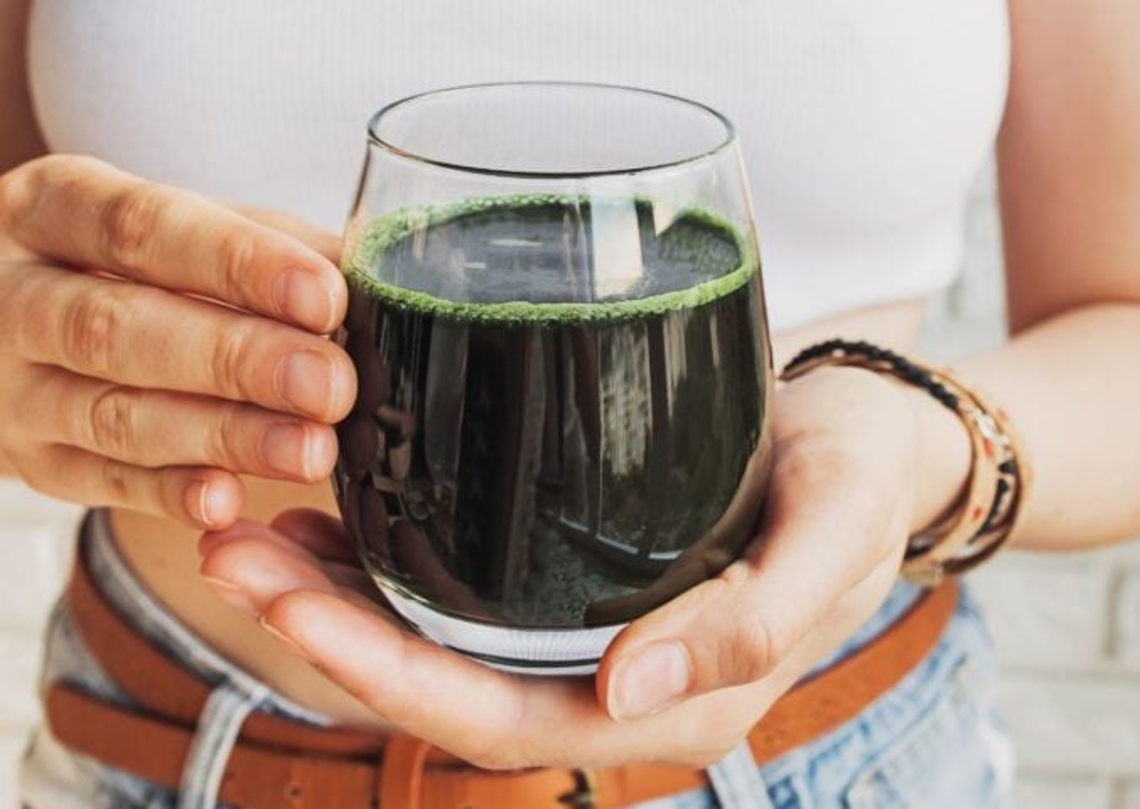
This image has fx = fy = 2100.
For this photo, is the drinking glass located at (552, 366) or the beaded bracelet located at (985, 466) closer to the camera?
the drinking glass
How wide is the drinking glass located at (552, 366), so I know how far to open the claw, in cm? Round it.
10cm
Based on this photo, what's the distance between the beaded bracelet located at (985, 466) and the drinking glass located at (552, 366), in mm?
157mm
